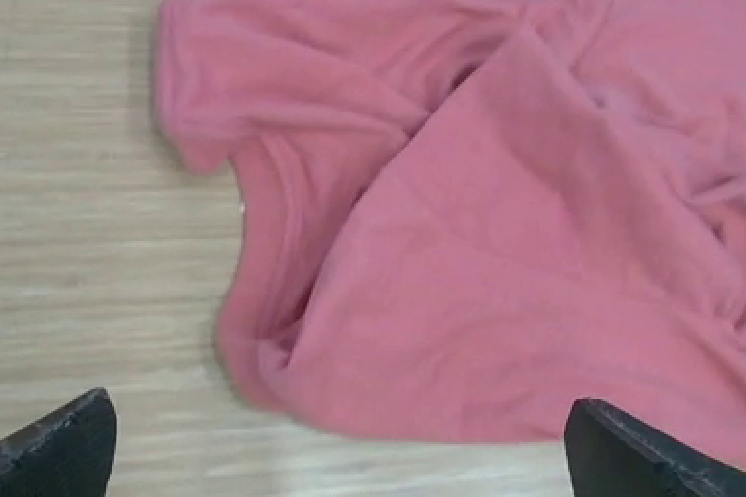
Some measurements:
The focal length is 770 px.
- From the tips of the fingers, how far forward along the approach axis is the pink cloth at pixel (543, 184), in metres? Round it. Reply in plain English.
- Along the tool axis, the pink cloth at pixel (543, 184) sits beyond the tool tip by 0.26 metres.
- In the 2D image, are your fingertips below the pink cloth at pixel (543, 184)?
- Yes.
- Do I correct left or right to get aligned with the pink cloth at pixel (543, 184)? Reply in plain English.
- Relative to the gripper, the pink cloth at pixel (543, 184) is on the right.
